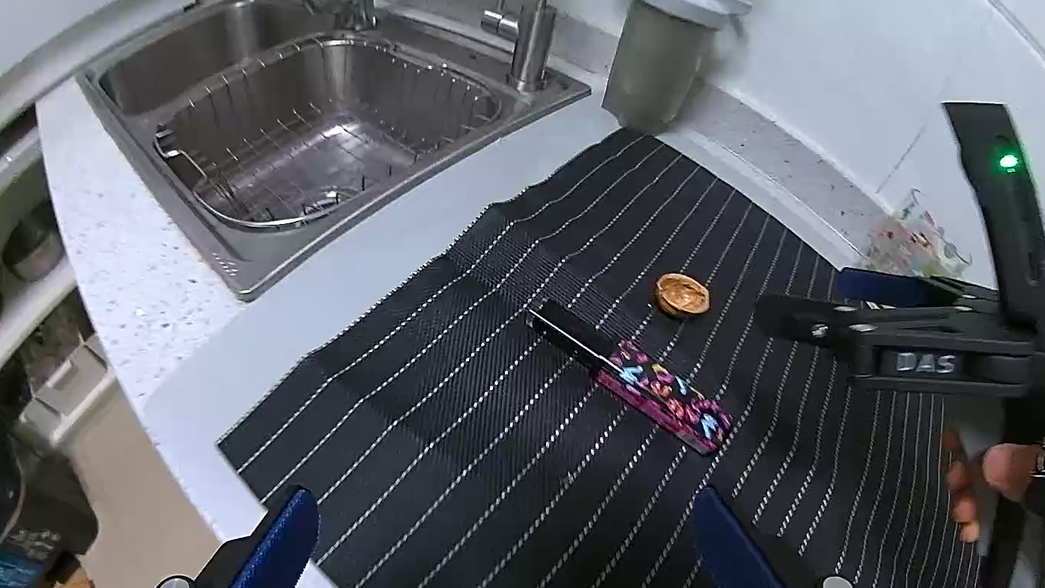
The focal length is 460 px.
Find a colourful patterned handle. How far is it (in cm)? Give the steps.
Pixel: (659, 394)
Endpoints: (652, 418), (681, 378)
Span in the image = √((681 − 652)² + (418 − 378)²) = 49 px
Actual span ≈ 2.6 cm
Depth = focal length × actual span ÷ span in the image = 460 × 2.6 ÷ 49 = 24.4 cm
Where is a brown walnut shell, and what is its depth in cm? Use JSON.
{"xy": [683, 296], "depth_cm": 27.0}
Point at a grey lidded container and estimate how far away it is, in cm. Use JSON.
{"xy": [665, 53], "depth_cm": 31.9}
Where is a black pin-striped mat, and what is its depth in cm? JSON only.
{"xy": [501, 457], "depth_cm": 22.1}
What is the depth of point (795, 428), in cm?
25.5
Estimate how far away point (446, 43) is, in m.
0.456
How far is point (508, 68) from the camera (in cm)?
42.8
